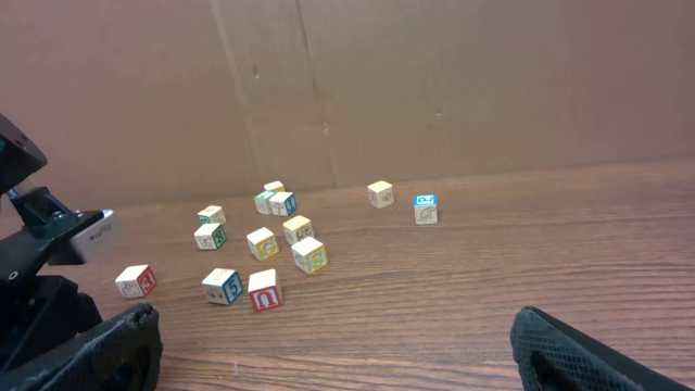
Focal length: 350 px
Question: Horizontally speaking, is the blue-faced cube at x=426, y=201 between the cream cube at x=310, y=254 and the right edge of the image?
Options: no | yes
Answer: yes

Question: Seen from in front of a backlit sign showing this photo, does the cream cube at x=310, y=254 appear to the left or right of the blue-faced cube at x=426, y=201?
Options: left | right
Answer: left

